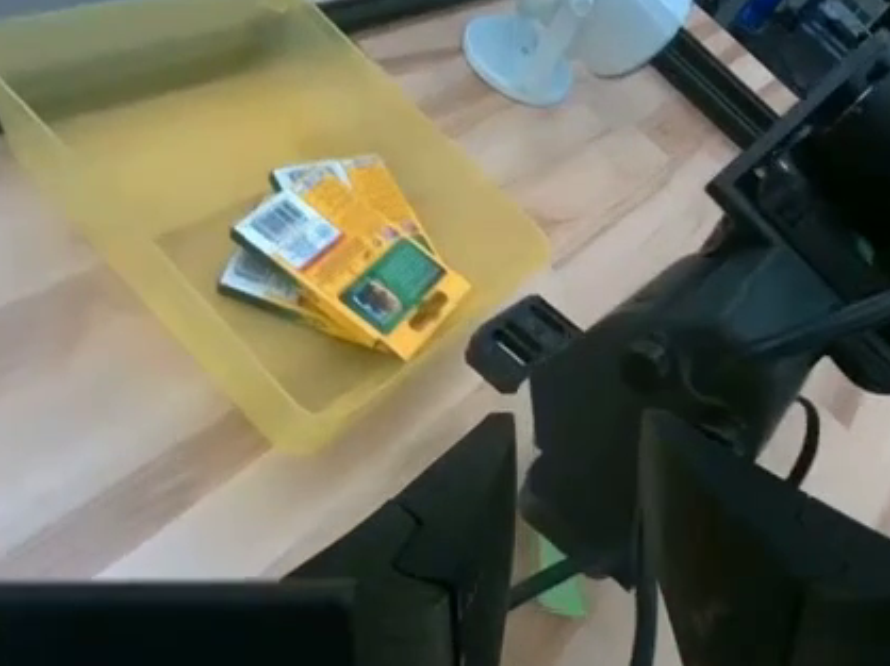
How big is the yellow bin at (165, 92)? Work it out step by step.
Physical span: about 25.6 cm
Opposite edges: (107, 5), (427, 361)
Apparent span = sqrt((427 - 107)^2 + (361 - 5)^2) = 479 px
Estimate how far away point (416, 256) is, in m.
0.405
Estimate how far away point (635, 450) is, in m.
0.189
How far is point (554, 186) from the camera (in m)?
0.550
